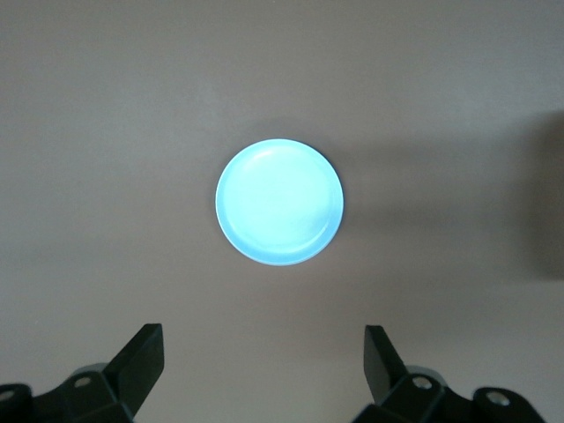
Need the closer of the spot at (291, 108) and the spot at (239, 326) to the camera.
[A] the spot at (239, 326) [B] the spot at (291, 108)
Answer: B
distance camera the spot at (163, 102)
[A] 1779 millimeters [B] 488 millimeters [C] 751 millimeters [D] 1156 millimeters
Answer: B
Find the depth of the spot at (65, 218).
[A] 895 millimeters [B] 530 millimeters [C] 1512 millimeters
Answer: B
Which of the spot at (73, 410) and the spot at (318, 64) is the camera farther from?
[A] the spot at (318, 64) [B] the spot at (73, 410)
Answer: A
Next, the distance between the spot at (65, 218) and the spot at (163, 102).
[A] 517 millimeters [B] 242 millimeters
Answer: B
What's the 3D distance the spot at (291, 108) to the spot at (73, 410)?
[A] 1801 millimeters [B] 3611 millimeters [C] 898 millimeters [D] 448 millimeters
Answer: D
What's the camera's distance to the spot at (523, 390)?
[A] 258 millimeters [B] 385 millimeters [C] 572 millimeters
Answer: C
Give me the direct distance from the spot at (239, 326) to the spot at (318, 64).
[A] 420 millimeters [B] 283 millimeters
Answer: A
